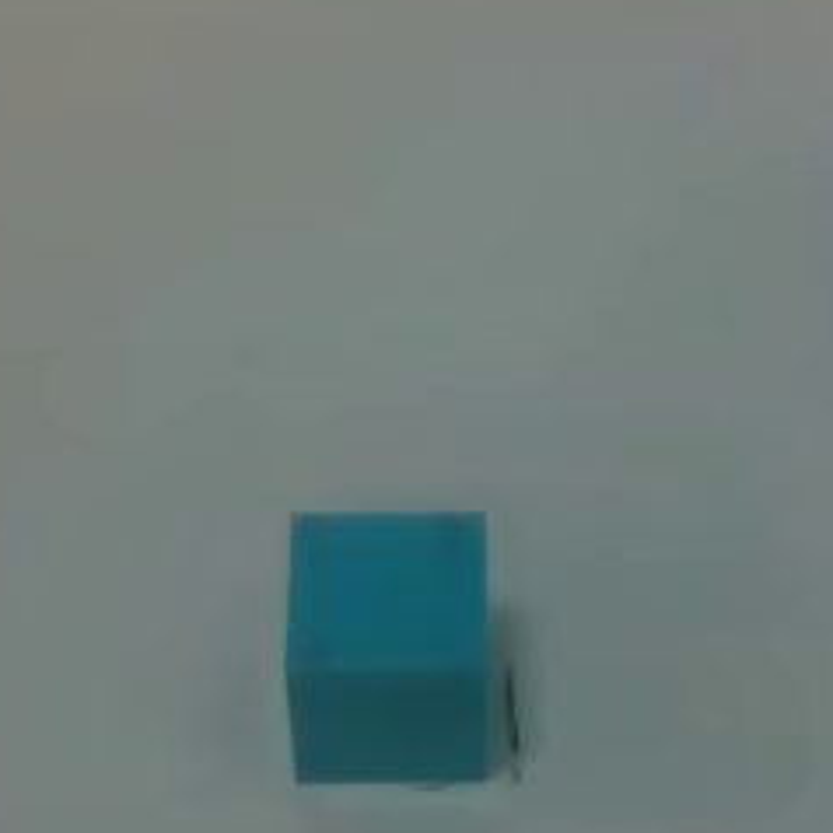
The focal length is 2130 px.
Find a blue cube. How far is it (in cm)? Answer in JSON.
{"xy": [390, 687], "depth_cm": 41.9}
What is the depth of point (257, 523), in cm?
48.9
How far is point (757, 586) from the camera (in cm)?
47.9
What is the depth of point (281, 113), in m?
0.58
